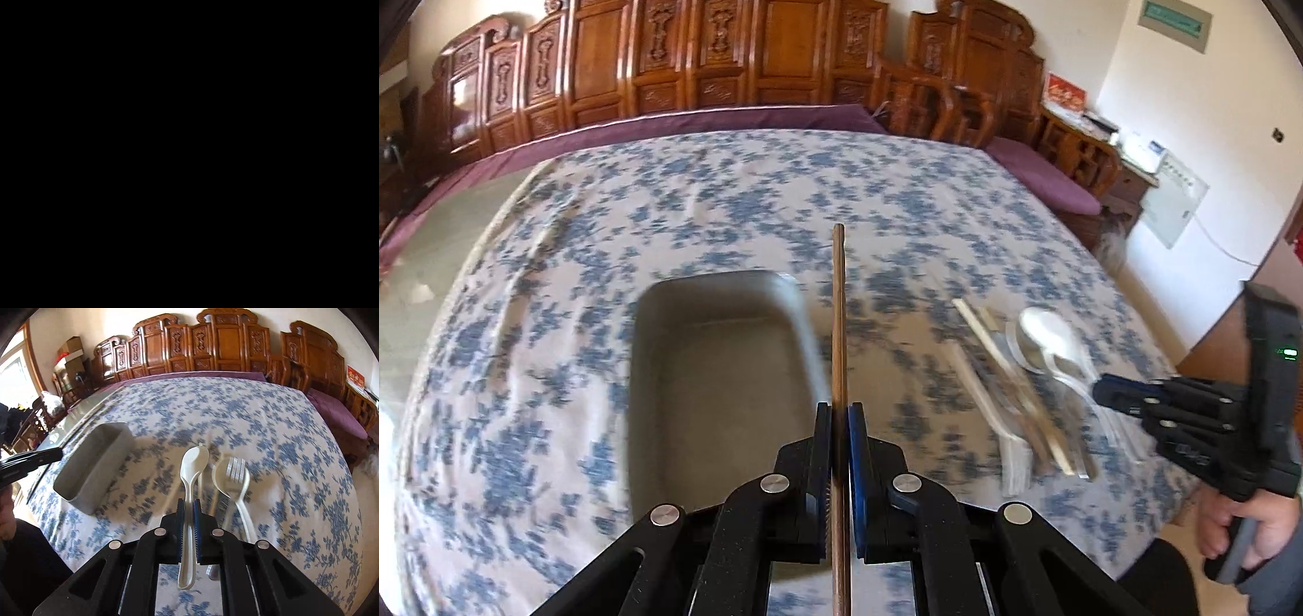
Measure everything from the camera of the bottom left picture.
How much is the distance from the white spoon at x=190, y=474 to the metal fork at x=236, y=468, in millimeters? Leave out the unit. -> 107
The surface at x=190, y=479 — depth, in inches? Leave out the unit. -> 5.4
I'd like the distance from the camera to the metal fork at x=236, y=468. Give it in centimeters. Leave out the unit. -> 21.7
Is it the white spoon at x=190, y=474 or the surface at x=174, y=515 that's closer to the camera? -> surface at x=174, y=515
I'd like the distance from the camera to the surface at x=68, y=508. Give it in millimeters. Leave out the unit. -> 232
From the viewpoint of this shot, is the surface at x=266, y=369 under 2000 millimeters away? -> Yes
